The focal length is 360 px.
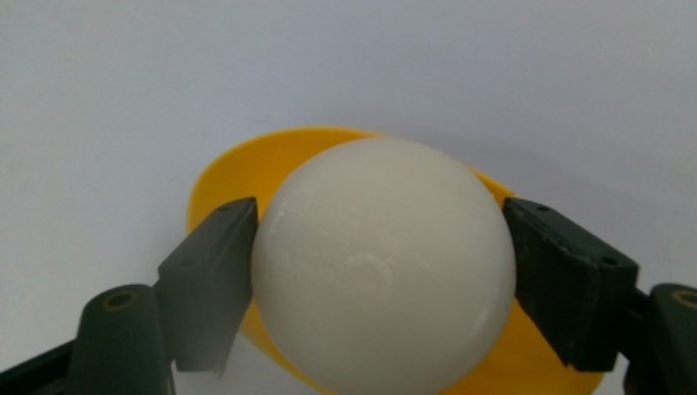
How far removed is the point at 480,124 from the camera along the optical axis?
0.569ft

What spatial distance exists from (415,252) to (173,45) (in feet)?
0.696

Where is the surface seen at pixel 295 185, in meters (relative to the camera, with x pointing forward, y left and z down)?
(0.086, 0.013, -0.003)

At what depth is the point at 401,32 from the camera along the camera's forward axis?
19.5 centimetres

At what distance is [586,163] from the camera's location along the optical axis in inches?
6.34

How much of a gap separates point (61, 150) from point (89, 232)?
58 mm

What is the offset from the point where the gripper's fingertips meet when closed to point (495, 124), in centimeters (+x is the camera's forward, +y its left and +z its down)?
(6.0, -6.3, -4.2)

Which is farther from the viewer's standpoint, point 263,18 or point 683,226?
point 263,18

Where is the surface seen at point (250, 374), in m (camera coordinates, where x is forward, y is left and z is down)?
(0.156, 0.043, 0.078)

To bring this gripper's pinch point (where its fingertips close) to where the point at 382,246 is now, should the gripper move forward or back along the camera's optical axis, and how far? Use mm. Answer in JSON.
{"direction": "back", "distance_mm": 35}

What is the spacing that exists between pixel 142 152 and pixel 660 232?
0.831ft

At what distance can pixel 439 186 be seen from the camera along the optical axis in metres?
0.083

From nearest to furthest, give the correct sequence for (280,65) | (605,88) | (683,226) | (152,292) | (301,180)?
(152,292) < (301,180) < (683,226) < (605,88) < (280,65)

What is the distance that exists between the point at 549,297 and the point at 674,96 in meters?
0.154

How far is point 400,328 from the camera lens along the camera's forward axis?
0.076 metres

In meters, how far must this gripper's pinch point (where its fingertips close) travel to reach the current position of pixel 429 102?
0.093

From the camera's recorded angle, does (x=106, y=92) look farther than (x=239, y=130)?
Yes

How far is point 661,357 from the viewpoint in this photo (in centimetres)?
5.5

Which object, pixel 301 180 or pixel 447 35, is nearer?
pixel 301 180

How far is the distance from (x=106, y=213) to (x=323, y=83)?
0.445 ft

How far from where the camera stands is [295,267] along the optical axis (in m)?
0.080

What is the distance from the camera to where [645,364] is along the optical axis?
0.203ft

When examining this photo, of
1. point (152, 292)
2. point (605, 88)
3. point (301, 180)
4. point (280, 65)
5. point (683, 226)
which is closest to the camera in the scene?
point (152, 292)

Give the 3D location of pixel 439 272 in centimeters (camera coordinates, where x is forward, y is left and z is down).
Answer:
(7.6, -2.0, 1.6)

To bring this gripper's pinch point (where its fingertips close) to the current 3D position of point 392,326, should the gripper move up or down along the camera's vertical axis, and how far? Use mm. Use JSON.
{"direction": "down", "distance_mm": 21}

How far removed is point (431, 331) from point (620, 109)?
0.519 feet

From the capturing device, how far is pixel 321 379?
0.079m
